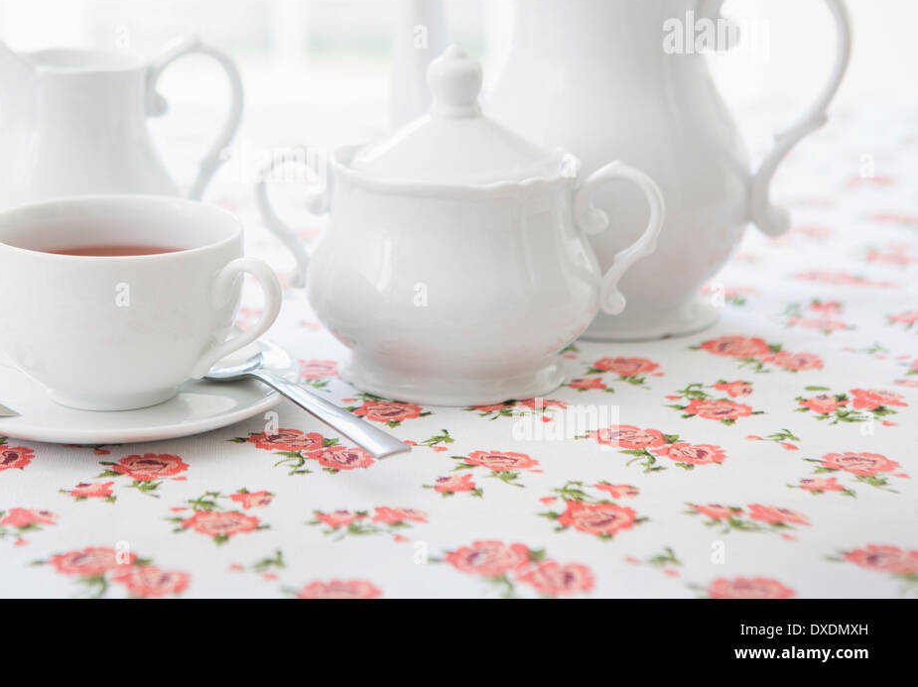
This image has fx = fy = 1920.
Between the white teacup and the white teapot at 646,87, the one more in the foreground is the white teacup.
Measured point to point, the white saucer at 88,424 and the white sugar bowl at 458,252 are 16.8 centimetres apart.
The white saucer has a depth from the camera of 76.7 centimetres.
